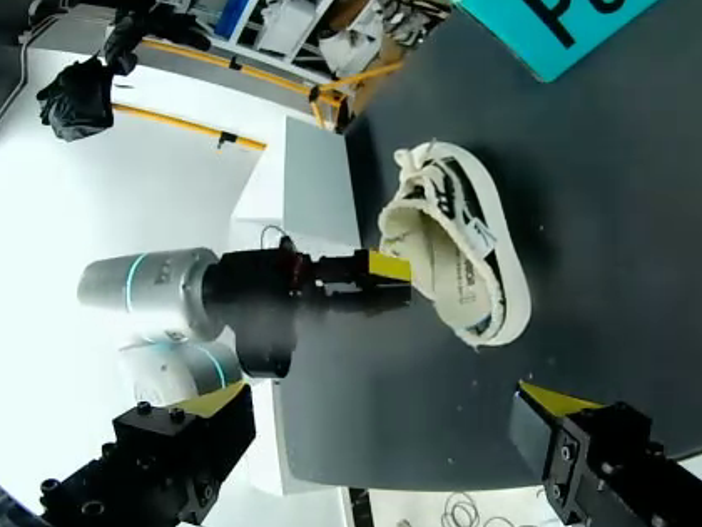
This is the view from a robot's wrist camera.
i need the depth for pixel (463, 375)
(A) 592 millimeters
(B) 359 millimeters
(B) 359 millimeters
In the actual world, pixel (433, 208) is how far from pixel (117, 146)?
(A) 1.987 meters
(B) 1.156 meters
(A) 1.987 meters
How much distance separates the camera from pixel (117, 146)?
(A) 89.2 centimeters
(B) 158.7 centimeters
(B) 158.7 centimeters
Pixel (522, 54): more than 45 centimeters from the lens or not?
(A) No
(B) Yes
(A) No
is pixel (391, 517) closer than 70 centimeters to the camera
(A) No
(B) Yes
(A) No
